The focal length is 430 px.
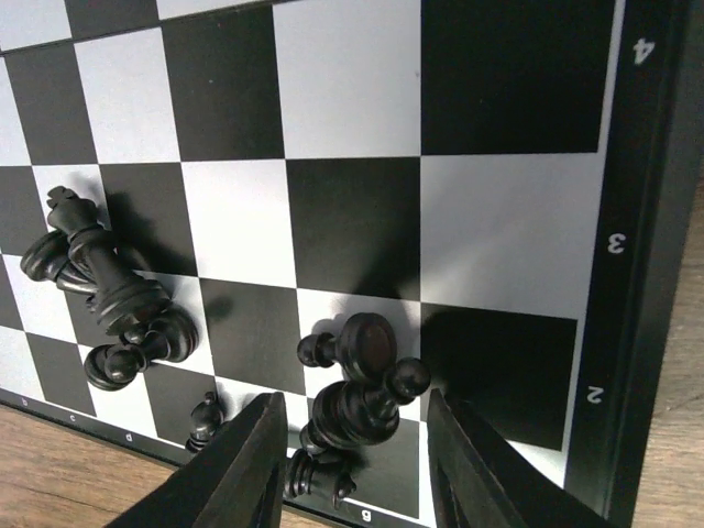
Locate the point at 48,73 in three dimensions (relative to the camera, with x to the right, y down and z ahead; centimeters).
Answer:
(-8.6, -5.4, 12.1)

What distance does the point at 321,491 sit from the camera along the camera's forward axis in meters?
0.11

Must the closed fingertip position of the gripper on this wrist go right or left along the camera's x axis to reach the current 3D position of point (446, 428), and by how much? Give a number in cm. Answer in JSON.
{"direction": "right", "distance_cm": 1.7}

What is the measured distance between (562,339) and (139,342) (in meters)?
0.11

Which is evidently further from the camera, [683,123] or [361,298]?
[361,298]

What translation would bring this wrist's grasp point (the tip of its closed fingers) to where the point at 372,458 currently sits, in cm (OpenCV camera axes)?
(0.4, 1.8, 1.9)

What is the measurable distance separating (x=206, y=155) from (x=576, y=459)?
4.37 inches

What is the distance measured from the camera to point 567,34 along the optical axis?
0.07 metres

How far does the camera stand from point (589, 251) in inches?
3.14

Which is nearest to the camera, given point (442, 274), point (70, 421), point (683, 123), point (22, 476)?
point (683, 123)

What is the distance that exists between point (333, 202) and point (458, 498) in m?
0.06

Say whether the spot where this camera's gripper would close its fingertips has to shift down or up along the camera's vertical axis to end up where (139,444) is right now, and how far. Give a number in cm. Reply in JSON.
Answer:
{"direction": "down", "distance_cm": 3.3}

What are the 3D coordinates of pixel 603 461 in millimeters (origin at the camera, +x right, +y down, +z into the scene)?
(54, 42, 90)

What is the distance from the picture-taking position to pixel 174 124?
10.9 centimetres

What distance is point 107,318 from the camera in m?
0.11

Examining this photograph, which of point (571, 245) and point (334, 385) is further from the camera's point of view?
point (334, 385)

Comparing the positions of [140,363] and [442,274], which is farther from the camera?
[140,363]

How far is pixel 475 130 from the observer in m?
0.08

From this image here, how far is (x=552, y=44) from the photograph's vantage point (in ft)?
0.24

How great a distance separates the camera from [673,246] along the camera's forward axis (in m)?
0.07

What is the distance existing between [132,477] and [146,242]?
0.449 ft

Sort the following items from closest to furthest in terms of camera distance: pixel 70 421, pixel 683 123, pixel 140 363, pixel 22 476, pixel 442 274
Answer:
pixel 683 123 < pixel 442 274 < pixel 140 363 < pixel 70 421 < pixel 22 476

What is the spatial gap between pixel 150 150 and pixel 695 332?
0.14 metres

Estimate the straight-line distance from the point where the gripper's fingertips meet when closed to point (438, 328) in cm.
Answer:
2.7

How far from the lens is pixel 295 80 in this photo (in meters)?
0.09

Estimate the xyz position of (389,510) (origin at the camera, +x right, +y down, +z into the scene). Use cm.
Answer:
(1.1, 6.8, 11.8)

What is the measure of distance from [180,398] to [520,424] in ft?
0.34
